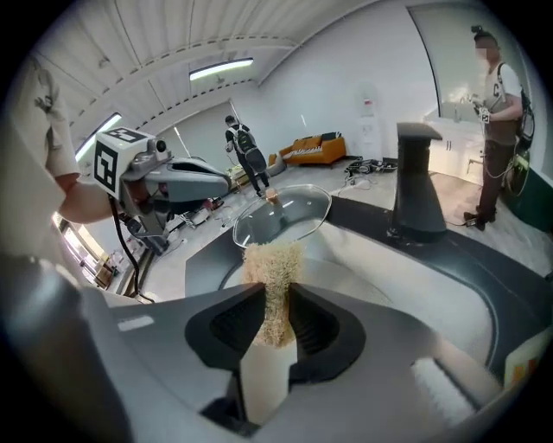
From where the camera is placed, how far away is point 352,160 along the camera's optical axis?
7.797 feet

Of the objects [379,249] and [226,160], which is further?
[226,160]

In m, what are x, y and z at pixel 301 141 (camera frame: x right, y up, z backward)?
(0.633, 2.082, -3.164)

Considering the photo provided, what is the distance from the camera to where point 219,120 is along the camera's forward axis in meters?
3.120

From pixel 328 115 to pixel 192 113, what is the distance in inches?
142.93

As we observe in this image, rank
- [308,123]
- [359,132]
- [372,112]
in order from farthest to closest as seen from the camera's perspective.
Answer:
[308,123], [359,132], [372,112]

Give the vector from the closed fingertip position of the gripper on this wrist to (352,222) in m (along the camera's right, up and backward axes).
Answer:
(0.154, 0.046, -0.134)

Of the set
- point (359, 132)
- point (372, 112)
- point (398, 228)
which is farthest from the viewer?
point (359, 132)

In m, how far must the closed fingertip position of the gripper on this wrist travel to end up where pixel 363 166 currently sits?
2.359

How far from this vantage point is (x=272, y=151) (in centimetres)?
389.2

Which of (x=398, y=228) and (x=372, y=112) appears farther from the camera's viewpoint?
(x=372, y=112)

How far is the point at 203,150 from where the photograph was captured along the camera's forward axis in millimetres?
3267

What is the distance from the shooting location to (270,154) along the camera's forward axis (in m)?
3.867

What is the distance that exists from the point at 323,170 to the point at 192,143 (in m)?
3.664

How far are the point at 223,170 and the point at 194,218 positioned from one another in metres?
1.735

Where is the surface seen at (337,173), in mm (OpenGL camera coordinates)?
(1067, 829, -2172)

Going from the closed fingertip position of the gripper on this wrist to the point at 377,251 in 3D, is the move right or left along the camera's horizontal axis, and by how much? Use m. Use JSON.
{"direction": "right", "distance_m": 0.170}

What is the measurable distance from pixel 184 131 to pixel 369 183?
4.603 metres

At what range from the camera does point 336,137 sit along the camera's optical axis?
234.5cm

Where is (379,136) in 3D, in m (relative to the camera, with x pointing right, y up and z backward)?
(1.607, 1.317, -1.550)

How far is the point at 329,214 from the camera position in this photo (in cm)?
28.5

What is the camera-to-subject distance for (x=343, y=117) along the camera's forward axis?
200.5 cm

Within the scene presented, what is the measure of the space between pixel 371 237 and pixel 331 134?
308.3 cm

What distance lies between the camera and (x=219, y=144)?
338.1 cm

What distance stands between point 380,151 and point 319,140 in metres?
1.438

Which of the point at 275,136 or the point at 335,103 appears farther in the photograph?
the point at 275,136
